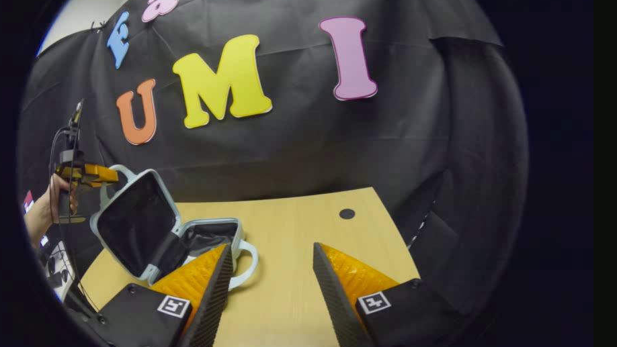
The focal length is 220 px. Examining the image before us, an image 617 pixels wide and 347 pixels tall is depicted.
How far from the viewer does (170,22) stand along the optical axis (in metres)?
0.523

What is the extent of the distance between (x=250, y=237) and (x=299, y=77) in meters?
0.625

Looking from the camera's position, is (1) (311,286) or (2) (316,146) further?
(2) (316,146)

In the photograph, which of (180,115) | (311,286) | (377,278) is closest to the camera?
(377,278)

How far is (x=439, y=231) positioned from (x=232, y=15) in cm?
135.9

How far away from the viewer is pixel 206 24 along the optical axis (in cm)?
54.9

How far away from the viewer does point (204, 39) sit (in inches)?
22.86

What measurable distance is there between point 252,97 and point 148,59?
49.1 cm

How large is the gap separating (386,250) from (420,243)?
0.655 metres

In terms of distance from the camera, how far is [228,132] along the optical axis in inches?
29.60

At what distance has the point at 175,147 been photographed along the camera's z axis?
77.1 centimetres

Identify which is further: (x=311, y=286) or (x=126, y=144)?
(x=126, y=144)

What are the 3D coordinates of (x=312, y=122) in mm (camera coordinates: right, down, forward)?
(17, -199, 743)

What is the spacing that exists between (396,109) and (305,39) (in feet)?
1.363

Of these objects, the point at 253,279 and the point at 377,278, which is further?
the point at 253,279

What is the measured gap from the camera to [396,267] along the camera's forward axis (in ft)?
1.683

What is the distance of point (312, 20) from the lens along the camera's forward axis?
1.860 feet

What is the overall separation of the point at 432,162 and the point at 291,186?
0.611 meters

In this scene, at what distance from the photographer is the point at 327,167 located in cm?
83.2

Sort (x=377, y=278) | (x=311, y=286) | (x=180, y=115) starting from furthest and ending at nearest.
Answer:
(x=180, y=115), (x=311, y=286), (x=377, y=278)

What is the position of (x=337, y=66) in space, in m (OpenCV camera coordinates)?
(0.111, -0.398, 0.648)

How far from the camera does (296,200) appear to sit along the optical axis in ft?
2.874

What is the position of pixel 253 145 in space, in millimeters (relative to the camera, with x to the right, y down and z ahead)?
(-198, -118, 778)
